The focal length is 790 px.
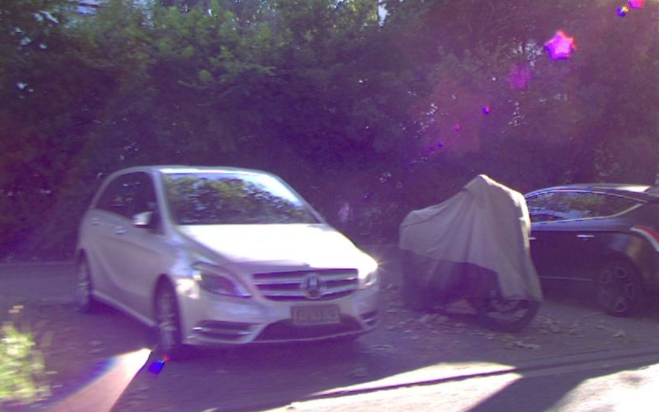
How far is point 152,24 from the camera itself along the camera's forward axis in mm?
16063

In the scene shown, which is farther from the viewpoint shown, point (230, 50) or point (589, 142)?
point (589, 142)

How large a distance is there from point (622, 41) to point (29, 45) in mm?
11515

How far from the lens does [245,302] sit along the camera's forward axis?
6.00 meters

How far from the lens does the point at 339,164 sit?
628 inches

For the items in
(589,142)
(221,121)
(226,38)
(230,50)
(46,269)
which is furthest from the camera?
(589,142)

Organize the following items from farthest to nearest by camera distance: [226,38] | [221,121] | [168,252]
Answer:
[226,38], [221,121], [168,252]

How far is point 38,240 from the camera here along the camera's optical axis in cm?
1330

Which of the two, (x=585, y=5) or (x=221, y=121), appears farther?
(x=585, y=5)

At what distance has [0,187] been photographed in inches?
552

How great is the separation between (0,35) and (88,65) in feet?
4.39

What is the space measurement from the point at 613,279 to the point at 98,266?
5625 mm

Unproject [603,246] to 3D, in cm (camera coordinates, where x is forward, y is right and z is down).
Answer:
(886, 314, 44)

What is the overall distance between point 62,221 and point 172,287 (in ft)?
24.9

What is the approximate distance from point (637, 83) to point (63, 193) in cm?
1130

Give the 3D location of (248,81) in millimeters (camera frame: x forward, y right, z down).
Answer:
(14200, -1419, -2147)

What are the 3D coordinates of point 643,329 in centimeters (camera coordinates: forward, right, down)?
(776, 315, 119)

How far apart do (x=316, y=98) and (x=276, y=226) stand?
28.2 ft

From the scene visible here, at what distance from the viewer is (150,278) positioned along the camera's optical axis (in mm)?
6900

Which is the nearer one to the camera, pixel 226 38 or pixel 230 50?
pixel 230 50

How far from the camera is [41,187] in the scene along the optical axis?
1362 centimetres

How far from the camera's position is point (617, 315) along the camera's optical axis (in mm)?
8581

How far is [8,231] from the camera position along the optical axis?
516 inches
